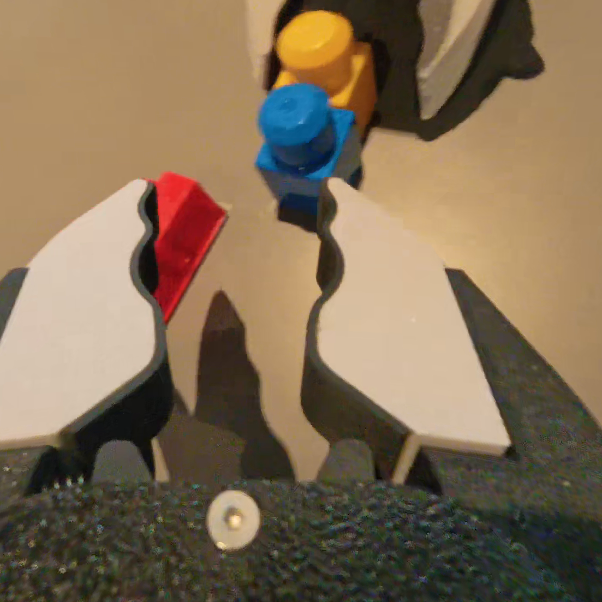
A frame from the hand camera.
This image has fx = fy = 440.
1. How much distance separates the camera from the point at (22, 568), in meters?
0.047 m
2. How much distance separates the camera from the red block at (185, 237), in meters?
0.184 m
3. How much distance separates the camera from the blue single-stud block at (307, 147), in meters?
0.146 m
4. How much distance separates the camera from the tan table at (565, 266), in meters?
0.172 m
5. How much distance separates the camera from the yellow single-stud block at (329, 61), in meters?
0.149 m
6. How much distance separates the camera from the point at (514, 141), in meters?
0.186 m
